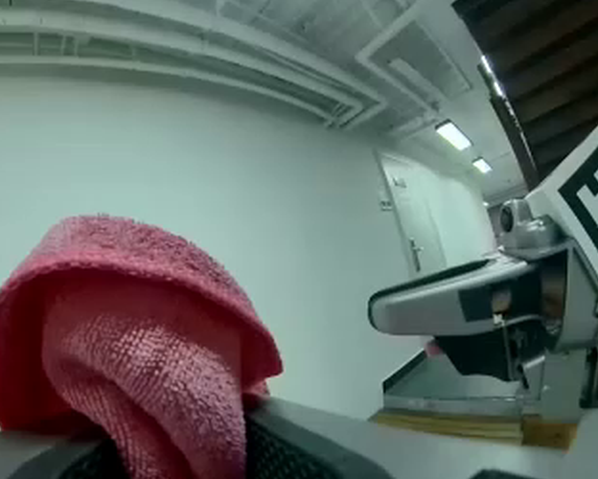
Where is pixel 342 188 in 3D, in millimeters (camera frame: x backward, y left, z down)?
(-2452, -356, -409)

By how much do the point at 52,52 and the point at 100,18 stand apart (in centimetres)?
32.9

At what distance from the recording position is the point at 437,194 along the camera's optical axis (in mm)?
4134

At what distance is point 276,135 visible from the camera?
2056 mm

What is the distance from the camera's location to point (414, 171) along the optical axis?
147.52 inches

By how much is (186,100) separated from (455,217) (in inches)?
162.13

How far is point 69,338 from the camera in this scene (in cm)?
5.1

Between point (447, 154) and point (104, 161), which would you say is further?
point (447, 154)

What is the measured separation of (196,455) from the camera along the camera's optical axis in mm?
59

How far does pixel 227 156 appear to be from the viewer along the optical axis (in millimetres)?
1666

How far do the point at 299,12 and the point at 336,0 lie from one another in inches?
10.06

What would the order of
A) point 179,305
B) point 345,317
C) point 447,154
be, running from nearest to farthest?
point 179,305 → point 345,317 → point 447,154

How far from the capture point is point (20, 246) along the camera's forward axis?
0.767m

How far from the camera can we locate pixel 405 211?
3.181 metres

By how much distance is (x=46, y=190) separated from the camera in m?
0.894

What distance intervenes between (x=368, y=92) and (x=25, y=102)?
7.650 feet

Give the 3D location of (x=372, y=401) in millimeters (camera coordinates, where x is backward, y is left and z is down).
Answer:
(-2049, -599, 1158)

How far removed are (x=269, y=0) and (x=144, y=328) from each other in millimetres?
2161

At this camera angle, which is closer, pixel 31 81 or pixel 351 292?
pixel 31 81

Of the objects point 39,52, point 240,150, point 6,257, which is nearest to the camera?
point 6,257

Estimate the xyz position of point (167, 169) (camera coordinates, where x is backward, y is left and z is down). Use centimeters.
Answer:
(-135.4, 64.9, -37.2)

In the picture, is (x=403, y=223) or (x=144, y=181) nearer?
(x=144, y=181)

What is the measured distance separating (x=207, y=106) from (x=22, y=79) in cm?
108.6
